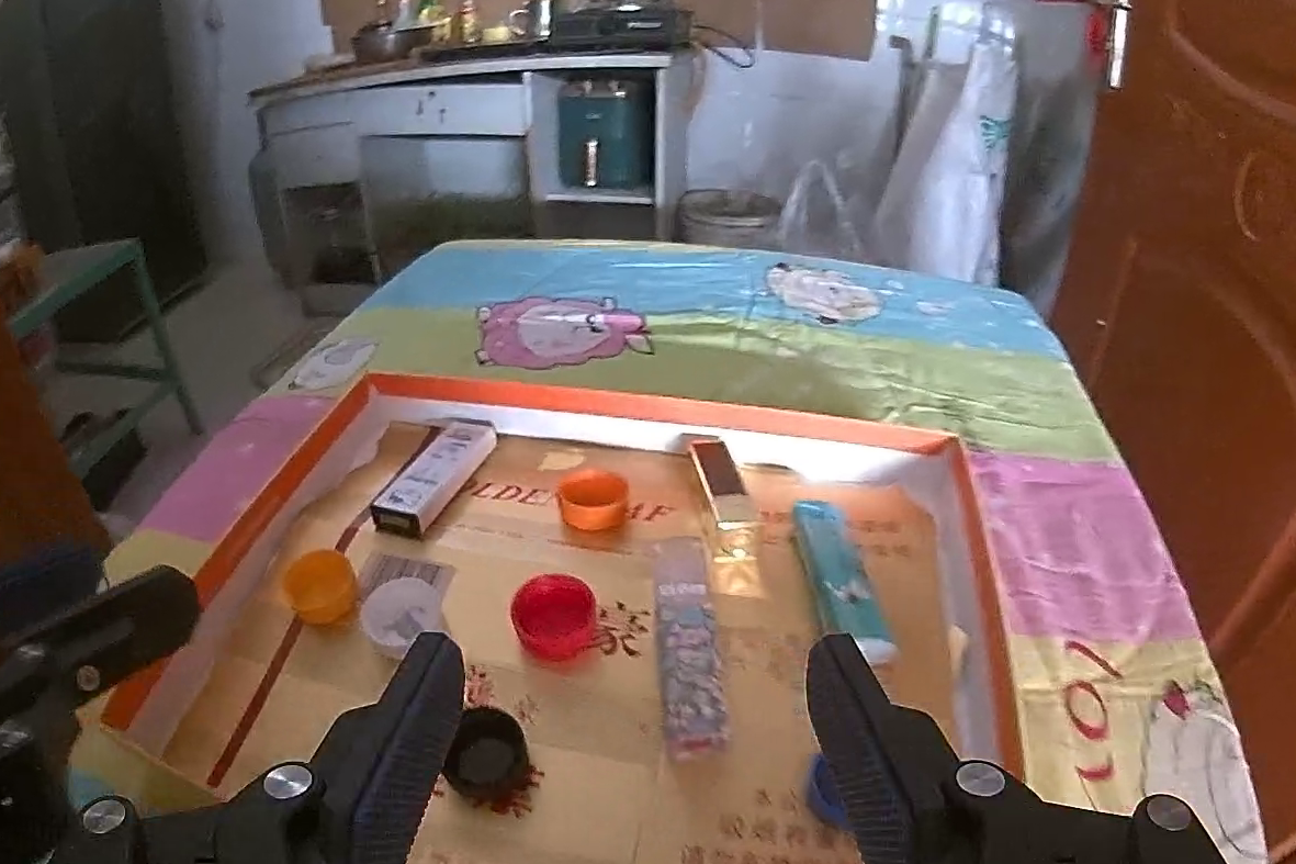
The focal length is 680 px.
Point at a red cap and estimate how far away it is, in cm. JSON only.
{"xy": [552, 615], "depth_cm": 24.2}
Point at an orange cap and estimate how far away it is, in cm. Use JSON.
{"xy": [594, 500], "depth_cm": 29.7}
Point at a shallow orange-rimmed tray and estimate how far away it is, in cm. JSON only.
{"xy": [972, 553], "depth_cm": 24.5}
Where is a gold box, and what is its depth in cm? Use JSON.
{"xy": [725, 500], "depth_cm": 27.4}
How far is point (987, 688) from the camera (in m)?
0.203
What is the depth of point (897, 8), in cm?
150.3
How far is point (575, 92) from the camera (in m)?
1.503
